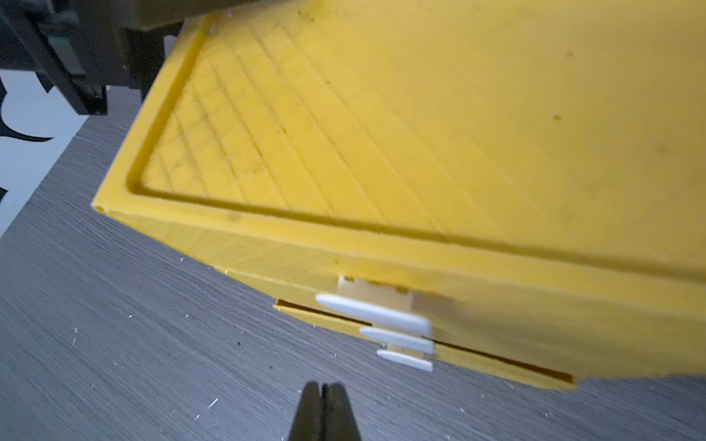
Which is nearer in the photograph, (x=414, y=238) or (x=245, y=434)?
(x=414, y=238)

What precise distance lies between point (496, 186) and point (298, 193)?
4.9 centimetres

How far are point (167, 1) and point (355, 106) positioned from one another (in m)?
0.057

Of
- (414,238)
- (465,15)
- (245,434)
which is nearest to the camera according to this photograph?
(414,238)

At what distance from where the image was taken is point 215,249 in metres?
0.115

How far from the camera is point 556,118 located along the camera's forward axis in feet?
0.286

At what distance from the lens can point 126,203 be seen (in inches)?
4.09

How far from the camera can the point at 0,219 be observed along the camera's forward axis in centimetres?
49.6

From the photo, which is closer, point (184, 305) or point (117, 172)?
point (117, 172)

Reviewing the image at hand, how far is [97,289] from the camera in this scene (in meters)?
0.379

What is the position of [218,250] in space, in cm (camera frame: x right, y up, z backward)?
(-4.5, -0.9, -11.6)

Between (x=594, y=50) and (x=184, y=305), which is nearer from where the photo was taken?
(x=594, y=50)

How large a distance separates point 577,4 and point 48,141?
2.253ft

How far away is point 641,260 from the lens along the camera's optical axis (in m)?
0.074

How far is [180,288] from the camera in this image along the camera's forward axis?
0.354 m

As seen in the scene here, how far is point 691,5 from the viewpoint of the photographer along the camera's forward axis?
0.089 metres

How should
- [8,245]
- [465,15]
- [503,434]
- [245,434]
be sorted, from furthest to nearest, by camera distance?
[8,245]
[245,434]
[503,434]
[465,15]

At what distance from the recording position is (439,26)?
10.5cm

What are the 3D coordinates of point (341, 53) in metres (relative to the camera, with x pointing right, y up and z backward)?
(-0.004, 0.050, -0.109)

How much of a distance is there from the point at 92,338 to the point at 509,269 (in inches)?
16.82

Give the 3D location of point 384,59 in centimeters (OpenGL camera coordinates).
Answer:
(0.9, 4.5, -10.4)

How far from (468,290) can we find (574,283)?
0.073 ft

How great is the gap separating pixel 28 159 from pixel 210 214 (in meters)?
0.619
